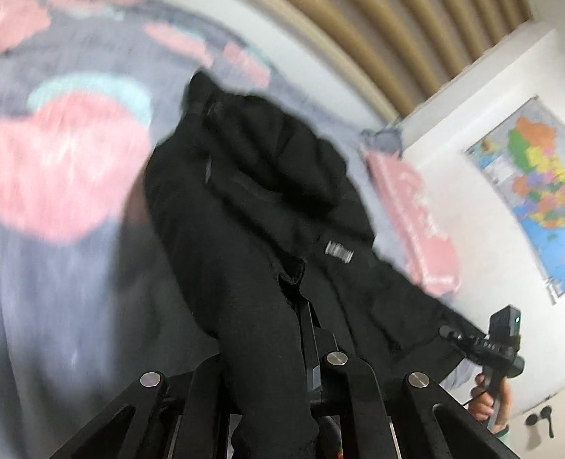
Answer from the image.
- Work out how far the black jacket @ (x=275, y=219) is from pixel (x=342, y=266). Answer in centimeters. Reply in plain English.
- approx 14.1 cm
- What's the camera's distance to pixel (x=342, y=266) in centimeters? Reply in plain English.
- Its depth is about 41.0 cm.
- The black jacket @ (x=275, y=219) vs pixel (x=165, y=194): is the first one nearer the camera?
- no
- What distance separates pixel (x=139, y=355) from the camera in centimeters? Reply in plain English.
- Around 14.1 cm.
- Say the depth of pixel (x=132, y=355). Answer in centimeters. Reply in plain English.
- Roughly 13.8 cm.
